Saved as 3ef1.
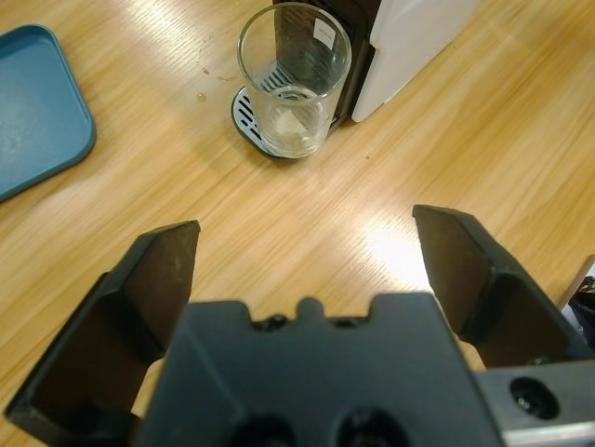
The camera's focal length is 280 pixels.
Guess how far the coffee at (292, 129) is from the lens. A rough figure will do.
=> 8 inches
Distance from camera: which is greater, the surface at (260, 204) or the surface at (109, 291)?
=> the surface at (260, 204)
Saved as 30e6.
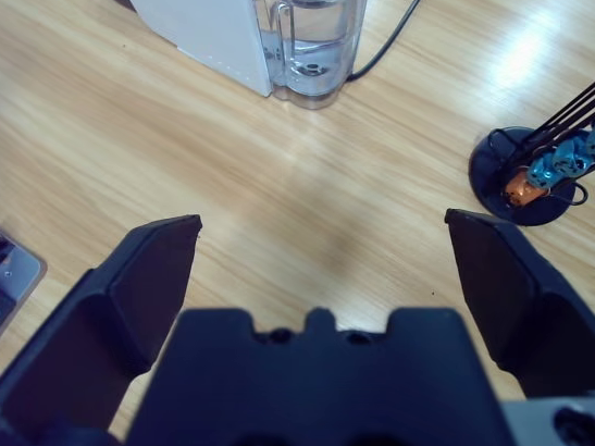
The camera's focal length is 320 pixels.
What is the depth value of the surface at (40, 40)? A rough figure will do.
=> 16 inches
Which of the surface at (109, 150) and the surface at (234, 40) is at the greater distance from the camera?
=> the surface at (109, 150)
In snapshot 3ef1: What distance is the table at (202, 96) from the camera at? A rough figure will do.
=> 11 inches
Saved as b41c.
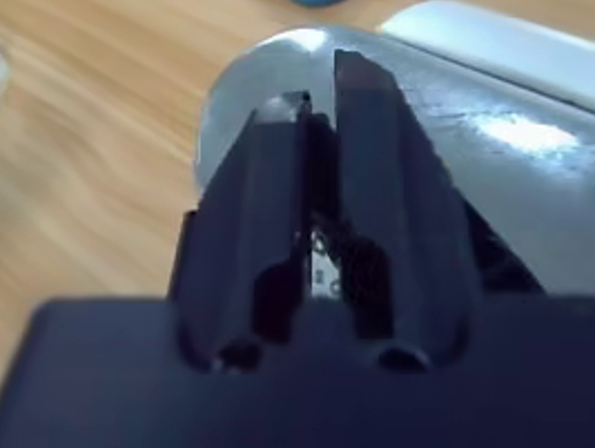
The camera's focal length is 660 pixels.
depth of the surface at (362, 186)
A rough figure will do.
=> 3 inches
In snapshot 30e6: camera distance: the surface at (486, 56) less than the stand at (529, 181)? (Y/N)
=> N
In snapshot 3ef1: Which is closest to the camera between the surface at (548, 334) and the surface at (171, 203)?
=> the surface at (548, 334)
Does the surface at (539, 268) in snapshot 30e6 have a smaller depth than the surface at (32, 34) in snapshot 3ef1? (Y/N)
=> Y
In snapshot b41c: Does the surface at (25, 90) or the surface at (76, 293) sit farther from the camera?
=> the surface at (25, 90)
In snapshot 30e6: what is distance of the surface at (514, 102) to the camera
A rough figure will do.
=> 14 inches
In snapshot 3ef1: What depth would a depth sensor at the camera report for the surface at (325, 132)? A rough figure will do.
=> 9 inches
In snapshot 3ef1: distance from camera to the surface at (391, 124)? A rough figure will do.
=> 11 inches
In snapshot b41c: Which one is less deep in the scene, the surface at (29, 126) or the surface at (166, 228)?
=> the surface at (166, 228)
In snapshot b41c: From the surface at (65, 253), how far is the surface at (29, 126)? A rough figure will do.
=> 4 inches
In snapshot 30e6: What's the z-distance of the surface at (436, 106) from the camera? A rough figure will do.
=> 14 inches
